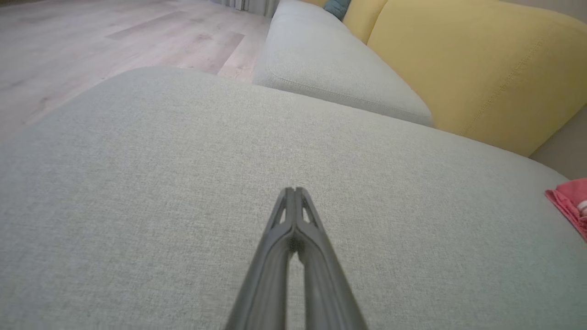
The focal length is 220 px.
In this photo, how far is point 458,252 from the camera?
0.745ft

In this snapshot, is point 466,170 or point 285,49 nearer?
point 466,170

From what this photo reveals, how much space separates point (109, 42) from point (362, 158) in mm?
1691

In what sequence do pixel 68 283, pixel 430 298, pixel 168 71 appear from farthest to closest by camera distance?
pixel 168 71, pixel 430 298, pixel 68 283

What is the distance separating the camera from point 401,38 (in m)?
1.053

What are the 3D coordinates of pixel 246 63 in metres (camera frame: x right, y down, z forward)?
(-0.324, -0.782, 1.554)

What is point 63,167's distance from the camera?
0.636 ft

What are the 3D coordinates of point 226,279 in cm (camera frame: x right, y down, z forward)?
(-4.9, 7.7, 16.3)

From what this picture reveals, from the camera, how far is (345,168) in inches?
10.88

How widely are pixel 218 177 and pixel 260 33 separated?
2.558 meters

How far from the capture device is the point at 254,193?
21.8 centimetres

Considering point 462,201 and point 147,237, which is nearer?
point 147,237

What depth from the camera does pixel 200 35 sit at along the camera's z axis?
1739 millimetres

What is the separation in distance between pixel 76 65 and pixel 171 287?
1390 millimetres

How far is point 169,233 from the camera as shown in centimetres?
17.4

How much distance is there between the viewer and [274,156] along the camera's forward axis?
263 mm

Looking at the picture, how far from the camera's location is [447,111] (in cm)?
69.6

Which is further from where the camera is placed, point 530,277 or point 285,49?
point 285,49

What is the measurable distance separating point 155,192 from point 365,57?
97.3 cm

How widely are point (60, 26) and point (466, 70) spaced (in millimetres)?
2121

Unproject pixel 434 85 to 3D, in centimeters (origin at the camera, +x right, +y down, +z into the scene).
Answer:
(49.4, -31.5, 76.8)

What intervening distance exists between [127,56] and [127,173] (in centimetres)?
139.5

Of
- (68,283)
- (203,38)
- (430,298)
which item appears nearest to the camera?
(68,283)
